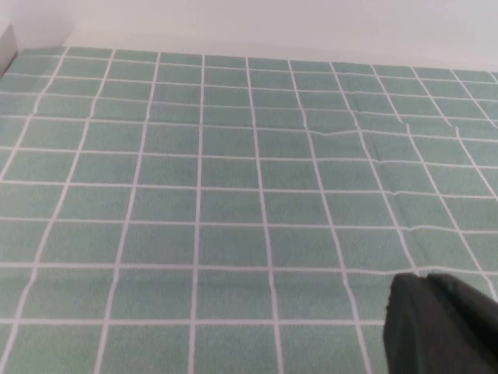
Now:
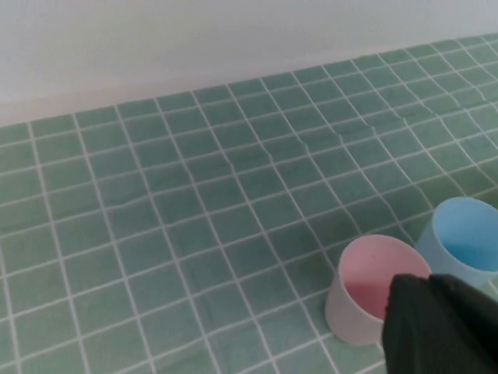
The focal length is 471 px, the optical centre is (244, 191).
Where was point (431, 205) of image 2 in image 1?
out of view
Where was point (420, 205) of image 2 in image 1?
out of view
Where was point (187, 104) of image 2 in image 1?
[372, 90]
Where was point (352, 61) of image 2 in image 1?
out of view
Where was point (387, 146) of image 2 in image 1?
out of view
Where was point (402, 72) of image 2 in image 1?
out of view
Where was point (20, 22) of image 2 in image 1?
out of view
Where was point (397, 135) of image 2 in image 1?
out of view
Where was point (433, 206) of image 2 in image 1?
out of view
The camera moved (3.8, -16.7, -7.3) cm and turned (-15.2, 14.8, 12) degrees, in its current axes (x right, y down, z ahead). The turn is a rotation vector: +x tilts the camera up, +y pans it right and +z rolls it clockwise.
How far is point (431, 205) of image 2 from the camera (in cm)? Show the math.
In image 1: out of view, so can't triangulate
Estimated depth ~ 51.8 cm
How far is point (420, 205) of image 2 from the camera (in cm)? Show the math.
In image 1: out of view, so can't triangulate
Estimated depth ~ 51.7 cm
